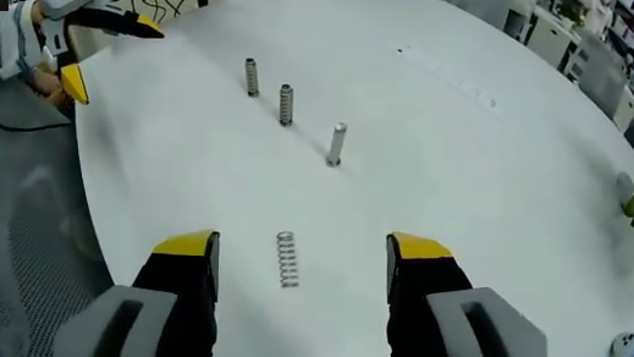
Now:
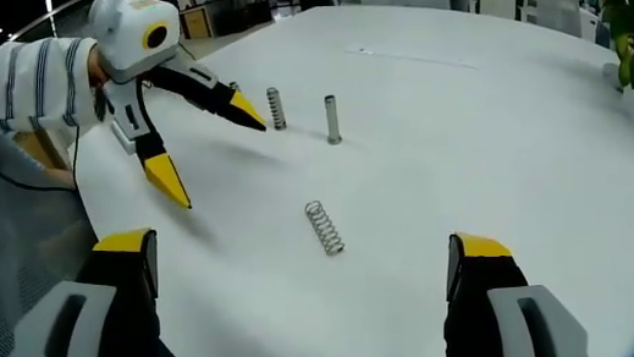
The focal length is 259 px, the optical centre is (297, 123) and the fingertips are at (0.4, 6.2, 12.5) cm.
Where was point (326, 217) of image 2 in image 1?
[293, 248]
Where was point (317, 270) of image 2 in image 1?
[268, 297]
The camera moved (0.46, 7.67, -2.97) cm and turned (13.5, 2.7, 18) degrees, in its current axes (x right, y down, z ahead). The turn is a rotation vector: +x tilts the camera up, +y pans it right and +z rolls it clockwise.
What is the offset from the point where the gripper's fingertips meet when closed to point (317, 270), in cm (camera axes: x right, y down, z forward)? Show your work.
Same point in image 1: (268, 297)
Lens distortion: too large to triangulate
Estimated depth ≈ 17.6 cm
Right of the camera ≈ 1.5 cm
Down from the camera ≈ 11.4 cm
From the fingertips = (right, down, depth) - fingertips = (1.5, 11.4, 17.6) - (0.4, 6.2, 12.5) = (1.1, 5.2, 5.1) cm
Between the fingers? no
